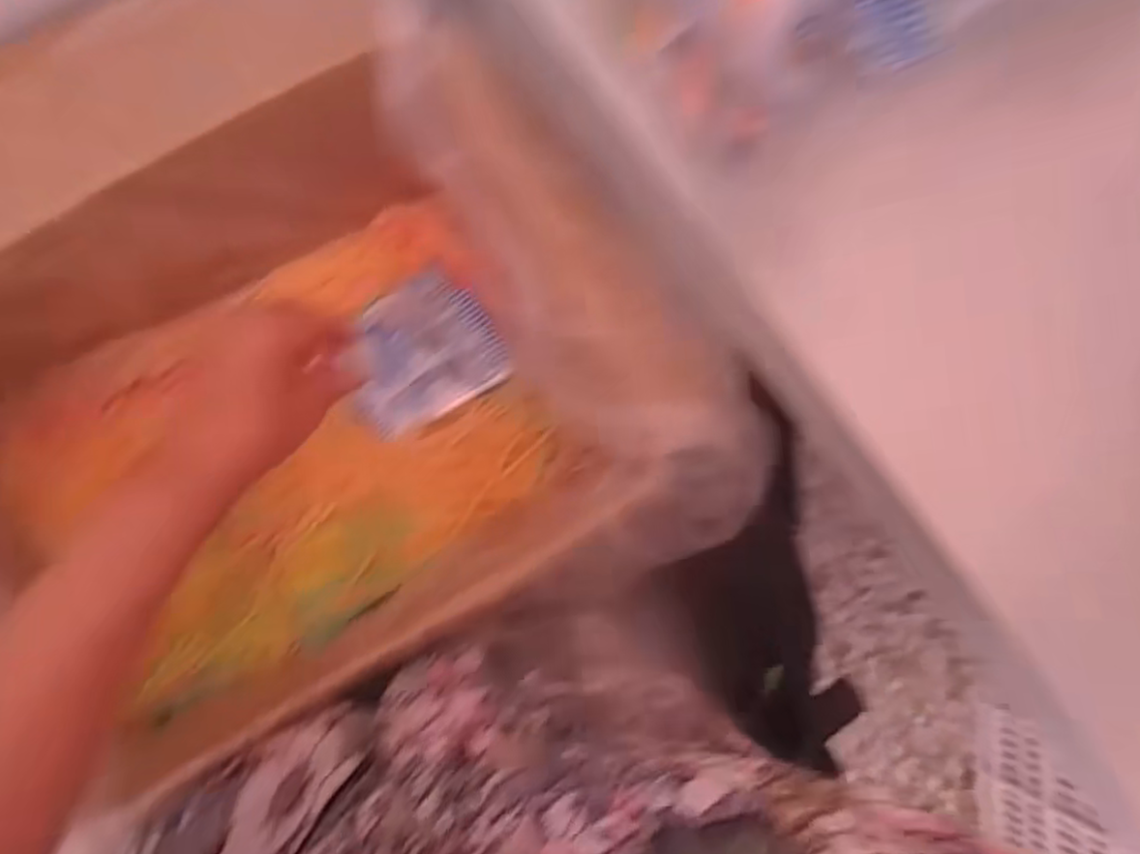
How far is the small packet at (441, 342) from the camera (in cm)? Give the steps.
Opposite edges: (353, 401), (496, 325)
Real span ~ 11.7 cm
Span in pixels = sqrt((496 - 353)**2 + (401 - 325)**2) = 162 px
Focal length ~ 700 px
Depth = focal length * real span / span in pixels = 700 * 11.7 / 162 = 50.6 cm
